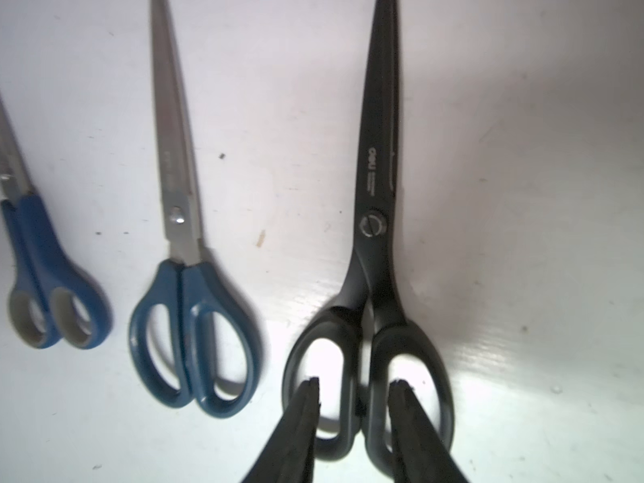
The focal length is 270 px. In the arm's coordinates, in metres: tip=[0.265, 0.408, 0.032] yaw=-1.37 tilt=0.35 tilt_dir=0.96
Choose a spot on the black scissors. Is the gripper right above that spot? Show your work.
Black scissors: pixel (369, 282)
Going straight down, the gripper lands at: (355, 377)
Offset right in the image ≈ 0.004 m
Offset up in the image ≈ 0.035 m
Image right, in the arm's axes = (cos(yaw), sin(yaw)) = (cos(-1.37), sin(-1.37)) = (0.199, -0.980)
Image up, in the arm's axes = (-sin(yaw), cos(yaw)) = (0.980, 0.199)
Move = offset right × image right + offset up × image up = 0.004 × (0.199, -0.980) + 0.035 × (0.980, 0.199) = (0.035, 0.003) m
New position = tip + move = (0.265, 0.408) + (0.035, 0.003) = (0.300, 0.411) m
Length of the move = √(0.035² + 0.003²) = 0.035 m
Lined up (within 0.02 m)? 0.035 ≥ 0.02, so no
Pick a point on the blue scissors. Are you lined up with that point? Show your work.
Blue scissors: pixel (50, 289)
Going straight down, the gripper lands at: (355, 377)
Offset right in the image ≈ -0.155 m
Offset up in the image ≈ 0.018 m
Image right, in the arm's axes = (cos(yaw), sin(yaw)) = (cos(-1.37), sin(-1.37)) = (0.199, -0.980)
Image up, in the arm's axes = (-sin(yaw), cos(yaw)) = (0.980, 0.199)
Move = offset right × image right + offset up × image up = -0.155 × (0.199, -0.980) + 0.018 × (0.980, 0.199) = (-0.013, 0.155) m
New position = tip + move = (0.265, 0.408) + (-0.013, 0.155) = (0.252, 0.563) m
Length of the move = √((-0.013)² + 0.155²) = 0.156 m
Lined up (within 0.02 m)? 0.156 ≥ 0.02, so no
